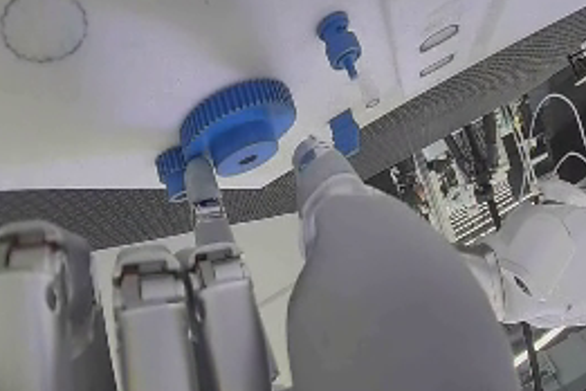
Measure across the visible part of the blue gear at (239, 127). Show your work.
Physical size ~ 5.5 cm
Opposite edges: (184, 156), (292, 101)
Size in pixels = sqrt((292 - 184)**2 + (156 - 101)**2) = 121 px
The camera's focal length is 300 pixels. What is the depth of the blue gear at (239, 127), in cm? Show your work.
Distance from the camera = focal length * physical size / size in pixels = 300 * 5.5 / 121 = 13.6 cm
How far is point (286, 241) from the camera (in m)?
1.365
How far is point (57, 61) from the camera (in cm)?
6.9
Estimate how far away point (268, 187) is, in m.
0.330
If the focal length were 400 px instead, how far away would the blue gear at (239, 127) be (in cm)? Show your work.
Distance from the camera = focal length * physical size / size in pixels = 400 * 5.5 / 121 = 18.2 cm
